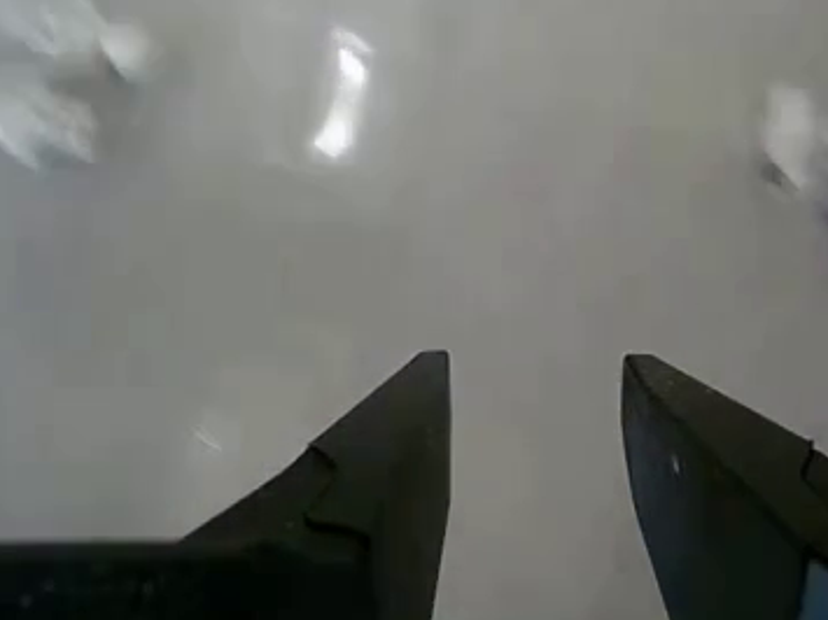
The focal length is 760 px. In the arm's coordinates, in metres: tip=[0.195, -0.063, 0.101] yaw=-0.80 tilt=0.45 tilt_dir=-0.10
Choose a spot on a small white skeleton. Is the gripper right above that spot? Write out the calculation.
Small white skeleton: pixel (36, 120)
Going straight down, the gripper lands at: (374, 300)
Error right in the image ≈ -0.081 m
Error up in the image ≈ 0.047 m
Image right, in the arm's axes = (cos(yaw), sin(yaw)) = (cos(-0.80), sin(-0.80)) = (0.697, -0.717)
Image up, in the arm's axes = (-sin(yaw), cos(yaw)) = (0.717, 0.697)
Move = error right × image right + error up × image up = -0.081 × (0.697, -0.717) + 0.047 × (0.717, 0.697) = (-0.023, 0.091) m
Goal = tip + move = (0.195, -0.063) + (-0.023, 0.091) = (0.172, 0.028) m
Length of the move = √((-0.023)² + 0.091²) = 0.094 m
Lined up (within 0.02 m)? 0.094 ≥ 0.02, so no
